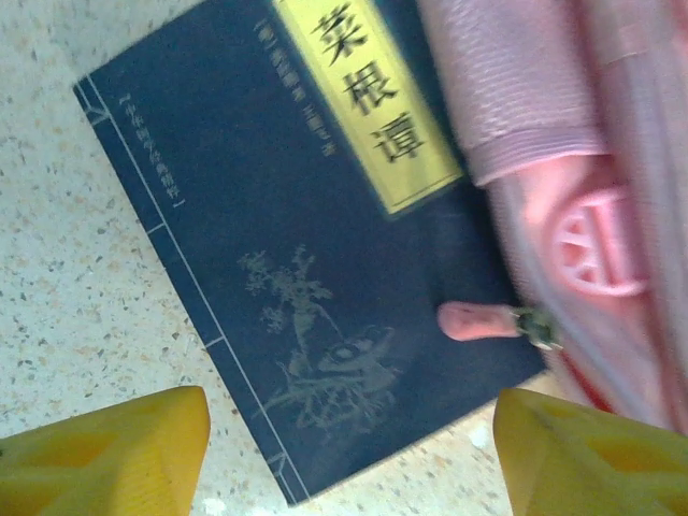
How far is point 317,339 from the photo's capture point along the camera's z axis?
0.514 feet

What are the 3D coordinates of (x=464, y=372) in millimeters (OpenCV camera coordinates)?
(45, 42, 154)

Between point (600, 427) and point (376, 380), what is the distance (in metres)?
0.09

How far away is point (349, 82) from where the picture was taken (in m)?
0.16

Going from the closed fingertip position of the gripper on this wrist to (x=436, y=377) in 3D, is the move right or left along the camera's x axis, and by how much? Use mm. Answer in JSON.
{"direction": "right", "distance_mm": 33}

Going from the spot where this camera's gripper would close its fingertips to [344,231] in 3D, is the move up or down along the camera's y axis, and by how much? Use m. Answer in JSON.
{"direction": "up", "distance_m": 0.044}

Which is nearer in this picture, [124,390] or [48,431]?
[48,431]

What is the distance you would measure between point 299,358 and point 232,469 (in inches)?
2.08

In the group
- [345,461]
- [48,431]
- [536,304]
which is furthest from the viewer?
[345,461]

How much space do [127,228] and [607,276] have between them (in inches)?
6.90

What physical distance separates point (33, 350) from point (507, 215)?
186 millimetres

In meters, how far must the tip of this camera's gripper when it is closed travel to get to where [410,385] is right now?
0.07

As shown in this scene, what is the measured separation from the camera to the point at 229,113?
16.0 centimetres

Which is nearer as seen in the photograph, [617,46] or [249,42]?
[617,46]

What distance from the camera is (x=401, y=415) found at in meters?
0.15

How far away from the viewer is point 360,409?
155 millimetres

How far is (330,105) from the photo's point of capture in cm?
16.1

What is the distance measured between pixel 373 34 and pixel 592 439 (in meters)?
0.15

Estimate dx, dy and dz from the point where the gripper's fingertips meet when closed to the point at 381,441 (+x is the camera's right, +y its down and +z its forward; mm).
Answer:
(12, 34, 61)

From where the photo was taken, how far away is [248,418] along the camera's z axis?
0.519 feet

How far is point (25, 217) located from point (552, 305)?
0.20 m

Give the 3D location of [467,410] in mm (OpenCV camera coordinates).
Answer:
(45, 56, 153)

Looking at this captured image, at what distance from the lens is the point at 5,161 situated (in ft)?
0.56

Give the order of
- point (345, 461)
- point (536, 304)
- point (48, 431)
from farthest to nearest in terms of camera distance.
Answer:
point (345, 461)
point (536, 304)
point (48, 431)

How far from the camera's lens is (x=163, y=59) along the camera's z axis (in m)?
0.16

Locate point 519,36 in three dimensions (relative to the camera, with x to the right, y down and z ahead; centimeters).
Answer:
(5.7, -7.1, 13.3)
